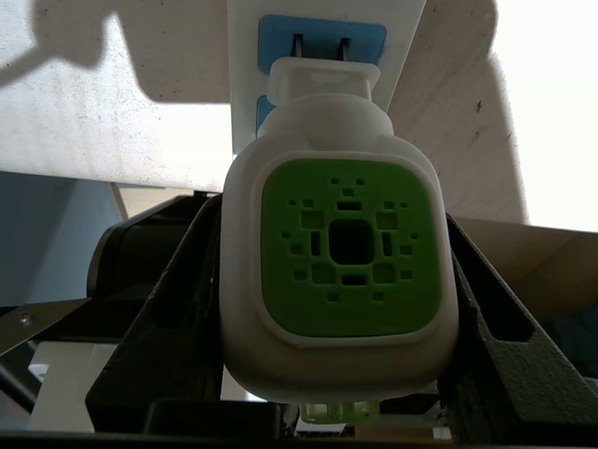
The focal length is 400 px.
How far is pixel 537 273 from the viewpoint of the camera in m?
1.60

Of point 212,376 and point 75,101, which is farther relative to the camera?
point 75,101

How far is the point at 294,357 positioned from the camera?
7.6 centimetres

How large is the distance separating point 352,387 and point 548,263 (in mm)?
1754

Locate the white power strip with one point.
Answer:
(403,38)

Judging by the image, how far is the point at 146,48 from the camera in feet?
0.48

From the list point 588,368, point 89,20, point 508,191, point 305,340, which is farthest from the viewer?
point 588,368

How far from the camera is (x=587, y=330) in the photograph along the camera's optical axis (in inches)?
53.06

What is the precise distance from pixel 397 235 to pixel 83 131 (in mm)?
161

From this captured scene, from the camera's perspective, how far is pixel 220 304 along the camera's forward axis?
8.3 cm

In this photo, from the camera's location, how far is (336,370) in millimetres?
76

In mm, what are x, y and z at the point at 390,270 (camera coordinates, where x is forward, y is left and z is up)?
(82, -19, -9)

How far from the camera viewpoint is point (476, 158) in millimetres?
196

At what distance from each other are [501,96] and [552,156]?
5.3 centimetres

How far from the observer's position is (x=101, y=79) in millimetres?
158

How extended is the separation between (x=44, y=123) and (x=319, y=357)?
0.560 ft

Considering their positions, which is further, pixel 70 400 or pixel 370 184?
pixel 70 400

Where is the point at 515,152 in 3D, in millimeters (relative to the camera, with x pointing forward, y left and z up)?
(192, -103, 34)
